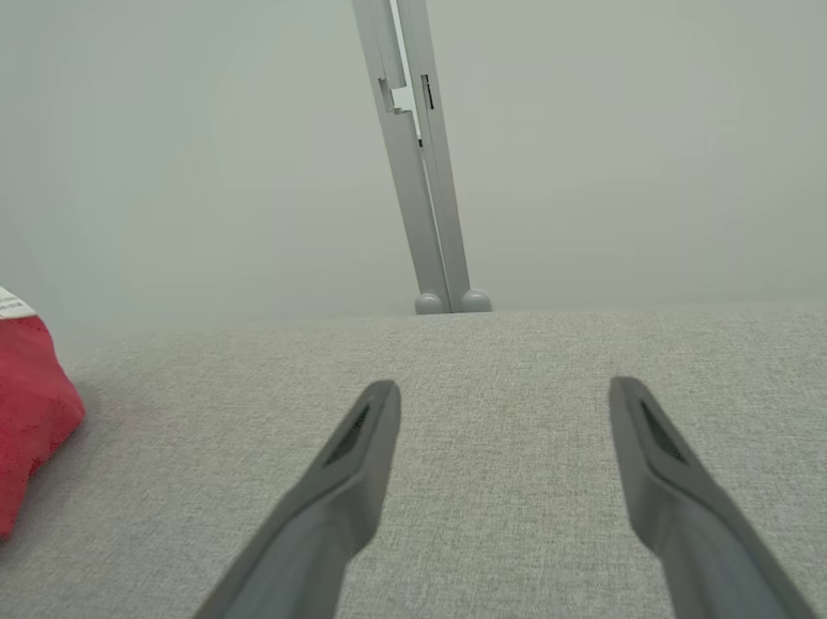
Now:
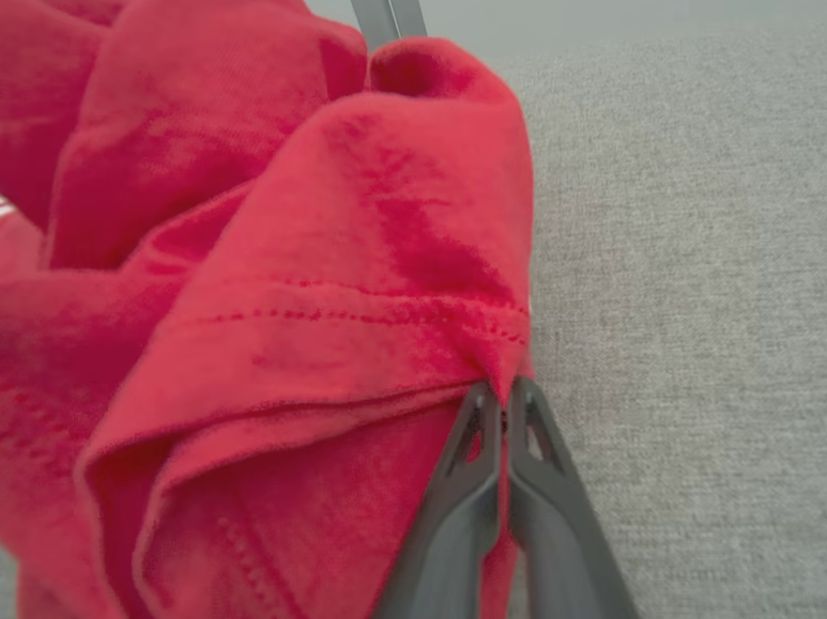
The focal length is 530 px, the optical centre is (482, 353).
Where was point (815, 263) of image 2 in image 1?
hidden
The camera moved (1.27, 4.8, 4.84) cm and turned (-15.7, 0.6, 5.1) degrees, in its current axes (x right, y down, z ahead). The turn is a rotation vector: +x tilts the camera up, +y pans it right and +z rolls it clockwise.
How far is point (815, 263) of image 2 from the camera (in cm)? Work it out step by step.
Same point in image 1: hidden, so can't triangulate
Depth ≈ 14.0 cm
